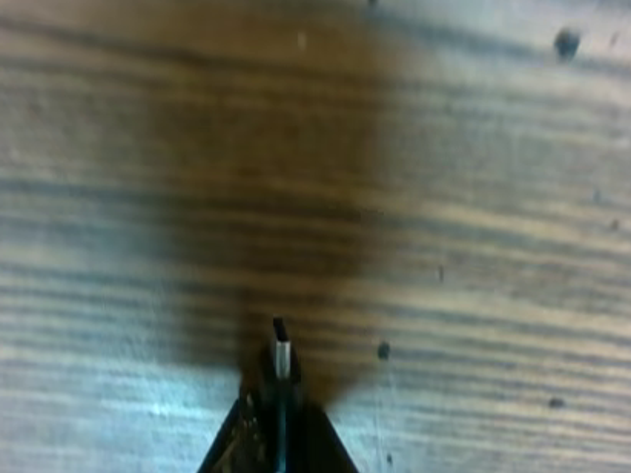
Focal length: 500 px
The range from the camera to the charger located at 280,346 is 91 mm.
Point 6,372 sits 91 mm from the camera.
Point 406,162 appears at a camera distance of 81 mm.
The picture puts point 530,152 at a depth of 81 mm.
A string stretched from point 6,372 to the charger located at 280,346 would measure 52 mm.
